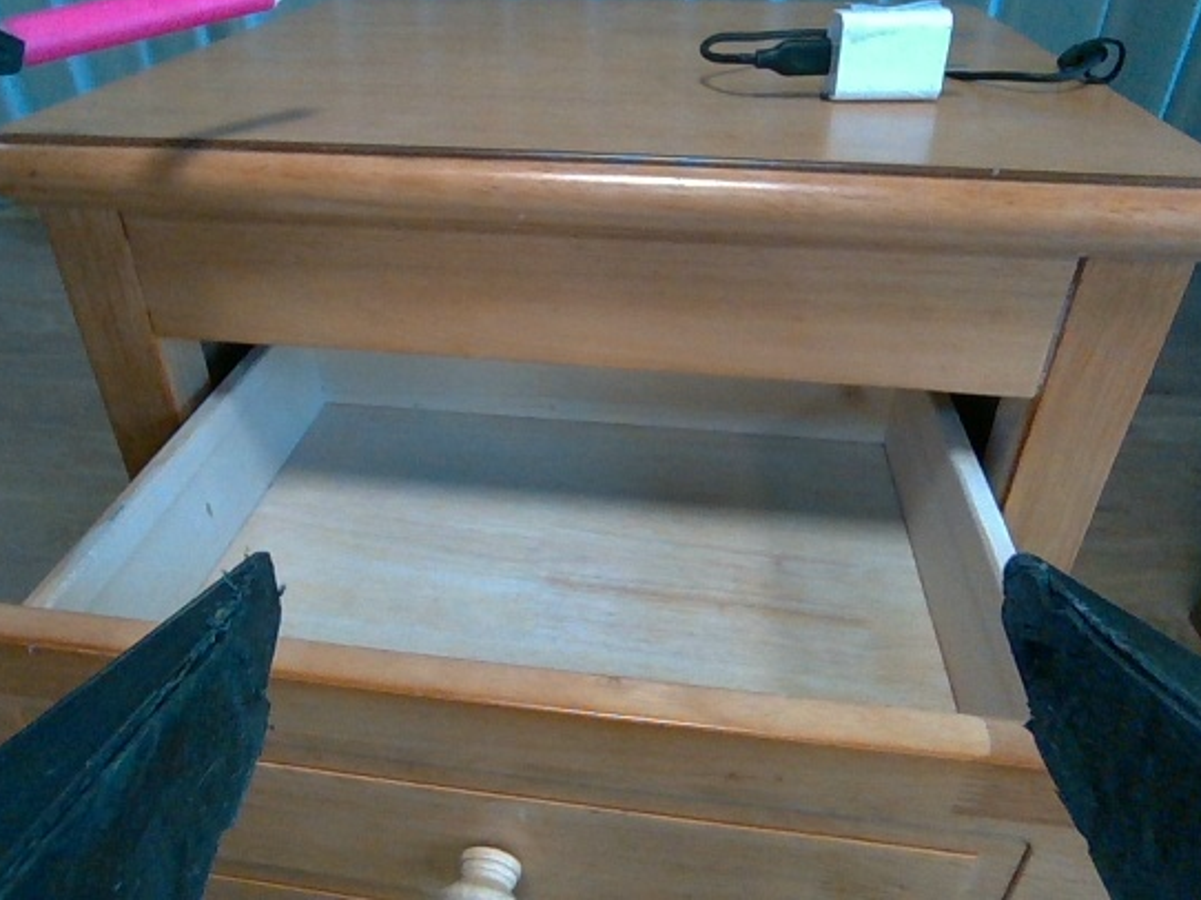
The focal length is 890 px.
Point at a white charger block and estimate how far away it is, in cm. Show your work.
Position in the image: (889, 47)
Opposite edges: (834, 49), (947, 49)
Size in the image = 947 - 834 = 113 px
Actual size ≈ 4.6 cm
Depth = focal length * actual size / size in the image = 890 * 4.6 / 113 = 36.2 cm
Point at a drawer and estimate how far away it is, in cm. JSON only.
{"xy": [668, 621], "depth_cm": 38.5}
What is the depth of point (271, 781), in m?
0.257
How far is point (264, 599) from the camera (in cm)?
9.5
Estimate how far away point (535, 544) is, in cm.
42.7
